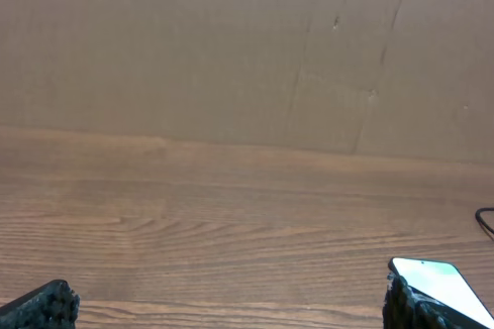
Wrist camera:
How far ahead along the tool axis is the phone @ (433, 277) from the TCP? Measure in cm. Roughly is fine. 20 centimetres
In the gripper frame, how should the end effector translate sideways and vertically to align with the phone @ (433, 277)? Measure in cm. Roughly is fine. 22 centimetres right, 18 centimetres down
